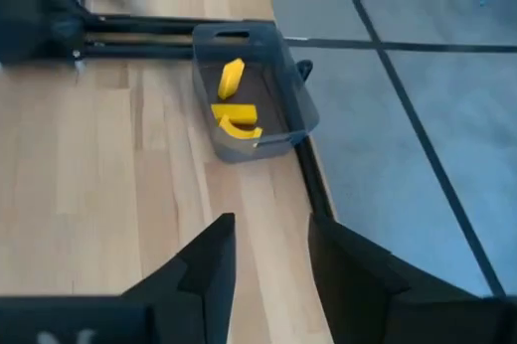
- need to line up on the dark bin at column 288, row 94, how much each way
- It needs 2.4 in to the right and 0.0 in up.
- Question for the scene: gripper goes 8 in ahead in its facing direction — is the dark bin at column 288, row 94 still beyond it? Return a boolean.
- True
